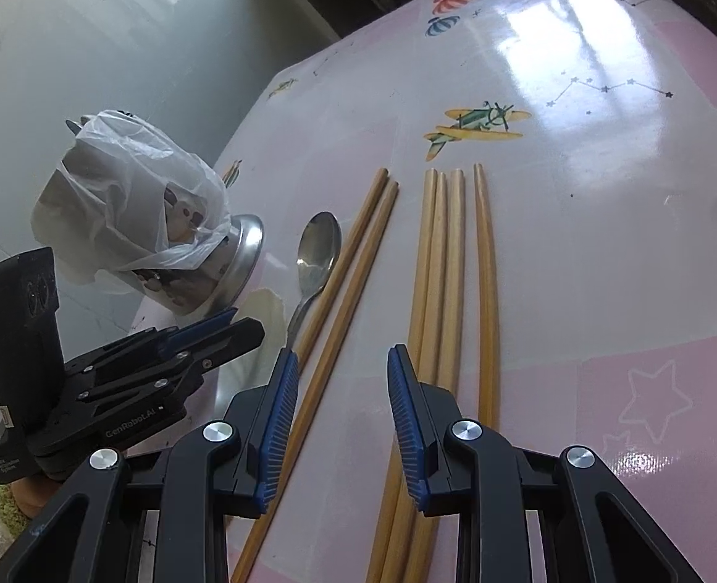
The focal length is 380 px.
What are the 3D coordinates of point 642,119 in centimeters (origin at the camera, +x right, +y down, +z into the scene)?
(13.9, -8.0, 13.1)

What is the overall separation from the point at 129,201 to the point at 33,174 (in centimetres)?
52.4

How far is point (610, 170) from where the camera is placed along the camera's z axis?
5.30 inches

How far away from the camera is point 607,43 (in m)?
0.164

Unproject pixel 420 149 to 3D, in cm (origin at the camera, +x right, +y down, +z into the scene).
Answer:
(4.0, -8.9, 22.7)

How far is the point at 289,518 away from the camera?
15.0 centimetres

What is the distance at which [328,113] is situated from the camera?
1.143 ft

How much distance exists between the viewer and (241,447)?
76 millimetres

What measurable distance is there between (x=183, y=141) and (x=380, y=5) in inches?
45.49

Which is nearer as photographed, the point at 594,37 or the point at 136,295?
the point at 594,37

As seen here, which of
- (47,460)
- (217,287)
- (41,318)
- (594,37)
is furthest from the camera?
(217,287)

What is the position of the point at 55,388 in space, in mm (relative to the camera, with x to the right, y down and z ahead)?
(-153, 53, 144)

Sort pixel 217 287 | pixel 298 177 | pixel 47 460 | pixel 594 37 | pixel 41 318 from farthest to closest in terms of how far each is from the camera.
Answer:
pixel 298 177
pixel 217 287
pixel 594 37
pixel 41 318
pixel 47 460

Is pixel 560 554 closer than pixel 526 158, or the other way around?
pixel 560 554

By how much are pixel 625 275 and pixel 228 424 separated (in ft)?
0.448

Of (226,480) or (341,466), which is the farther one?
(341,466)

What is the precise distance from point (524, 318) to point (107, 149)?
25.1cm

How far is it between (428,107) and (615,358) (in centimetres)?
21.2

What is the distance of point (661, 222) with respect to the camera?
0.110 metres

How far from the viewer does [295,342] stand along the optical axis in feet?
0.679

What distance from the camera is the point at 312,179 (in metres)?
0.294

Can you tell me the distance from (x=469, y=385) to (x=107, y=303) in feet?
2.205

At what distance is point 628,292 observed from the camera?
0.363 feet
